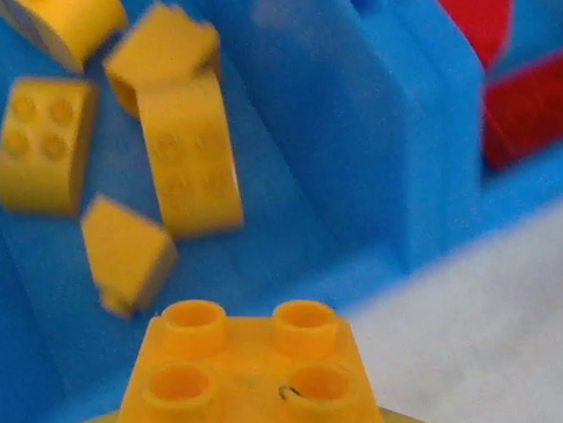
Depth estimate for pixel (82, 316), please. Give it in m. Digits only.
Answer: 0.213
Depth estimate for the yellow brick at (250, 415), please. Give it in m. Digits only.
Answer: 0.060
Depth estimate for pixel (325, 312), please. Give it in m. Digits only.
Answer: 0.077
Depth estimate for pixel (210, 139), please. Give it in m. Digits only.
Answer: 0.204
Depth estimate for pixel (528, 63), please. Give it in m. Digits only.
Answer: 0.265
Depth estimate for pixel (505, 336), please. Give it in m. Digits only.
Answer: 0.226
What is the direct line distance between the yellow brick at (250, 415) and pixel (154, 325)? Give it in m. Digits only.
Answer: 0.022
